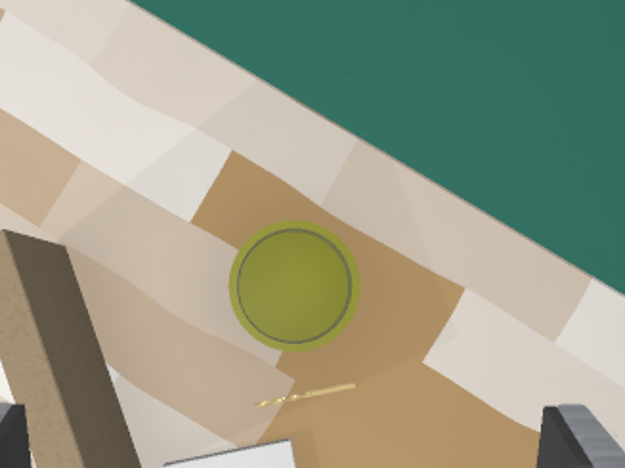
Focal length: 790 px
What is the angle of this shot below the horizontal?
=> 84 degrees
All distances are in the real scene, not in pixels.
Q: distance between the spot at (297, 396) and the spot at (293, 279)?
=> 68 millimeters
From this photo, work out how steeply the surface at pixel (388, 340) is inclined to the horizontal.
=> 0 degrees
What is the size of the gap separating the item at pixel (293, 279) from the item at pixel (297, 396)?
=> 25 millimeters
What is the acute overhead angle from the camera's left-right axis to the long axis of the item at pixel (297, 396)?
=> 12 degrees
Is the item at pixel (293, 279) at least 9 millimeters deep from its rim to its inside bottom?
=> yes
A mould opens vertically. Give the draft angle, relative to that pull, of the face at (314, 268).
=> 90 degrees
